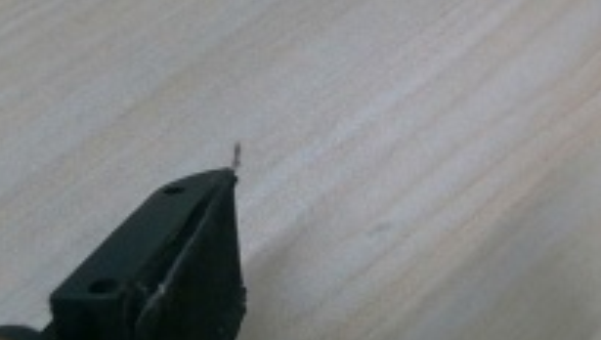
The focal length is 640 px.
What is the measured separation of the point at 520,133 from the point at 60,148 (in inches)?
3.54

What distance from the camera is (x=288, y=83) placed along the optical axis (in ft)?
0.43

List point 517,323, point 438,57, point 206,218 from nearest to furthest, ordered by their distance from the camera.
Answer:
point 206,218
point 517,323
point 438,57

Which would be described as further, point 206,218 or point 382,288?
point 382,288

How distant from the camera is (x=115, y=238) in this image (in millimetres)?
76

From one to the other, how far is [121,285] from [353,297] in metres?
0.06

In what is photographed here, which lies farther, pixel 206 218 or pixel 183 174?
pixel 183 174

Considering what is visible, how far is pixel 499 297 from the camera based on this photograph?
4.47 inches

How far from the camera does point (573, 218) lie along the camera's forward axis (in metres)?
0.12

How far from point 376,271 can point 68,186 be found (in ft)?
0.20

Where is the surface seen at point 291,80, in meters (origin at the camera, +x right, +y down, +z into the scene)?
(-0.001, -0.018, 0.132)

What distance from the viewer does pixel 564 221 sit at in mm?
118

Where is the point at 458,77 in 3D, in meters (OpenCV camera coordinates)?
(0.033, -0.019, 0.130)

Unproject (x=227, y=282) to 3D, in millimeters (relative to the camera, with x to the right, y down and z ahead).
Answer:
(-10, 16, 92)

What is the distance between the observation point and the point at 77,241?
0.12 meters

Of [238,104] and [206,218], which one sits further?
[238,104]

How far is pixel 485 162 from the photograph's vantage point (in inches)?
4.84

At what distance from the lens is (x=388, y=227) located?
12.0 centimetres

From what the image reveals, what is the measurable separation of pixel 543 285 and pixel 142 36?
0.10 m

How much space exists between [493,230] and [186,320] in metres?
0.07

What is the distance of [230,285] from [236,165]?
37mm

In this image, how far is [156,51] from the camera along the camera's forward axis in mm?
136

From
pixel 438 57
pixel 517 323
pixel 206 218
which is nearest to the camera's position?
pixel 206 218
